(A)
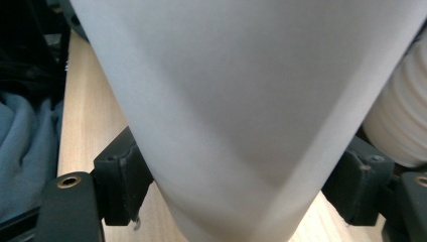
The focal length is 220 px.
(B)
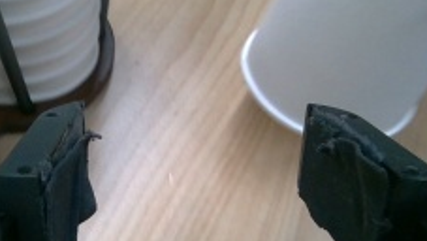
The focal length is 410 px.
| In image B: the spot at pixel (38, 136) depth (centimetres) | 8.0 |
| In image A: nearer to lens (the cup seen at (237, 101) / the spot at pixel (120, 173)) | cup seen at (237, 101) |
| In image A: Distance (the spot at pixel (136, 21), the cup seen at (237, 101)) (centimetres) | 2.3 |
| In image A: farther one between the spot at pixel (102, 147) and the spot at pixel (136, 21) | spot at pixel (102, 147) |
